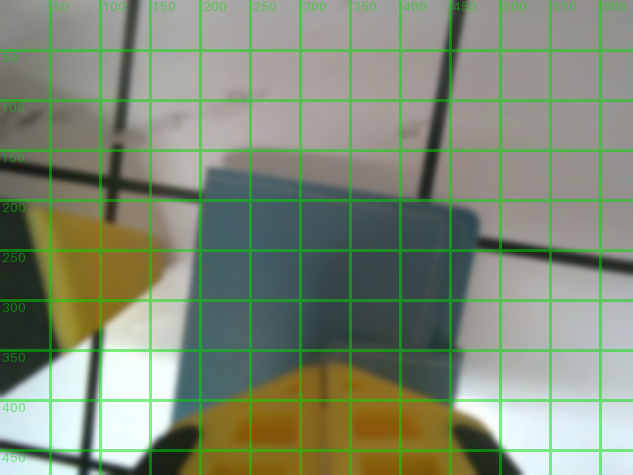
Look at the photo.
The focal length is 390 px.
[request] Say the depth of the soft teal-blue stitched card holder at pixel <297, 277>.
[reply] 4.4 inches.
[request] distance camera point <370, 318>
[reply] 4.4 inches.
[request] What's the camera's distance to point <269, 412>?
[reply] 2.8 inches.
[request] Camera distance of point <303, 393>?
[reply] 3.0 inches.
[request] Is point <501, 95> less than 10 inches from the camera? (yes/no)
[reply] Yes.
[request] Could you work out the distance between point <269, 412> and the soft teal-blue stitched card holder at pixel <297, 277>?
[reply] 1.9 inches.
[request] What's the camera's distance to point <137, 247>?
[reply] 4.5 inches.
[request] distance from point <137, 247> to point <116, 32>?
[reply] 2.7 inches.
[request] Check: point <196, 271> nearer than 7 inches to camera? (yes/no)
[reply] Yes.
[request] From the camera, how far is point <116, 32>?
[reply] 4.9 inches.
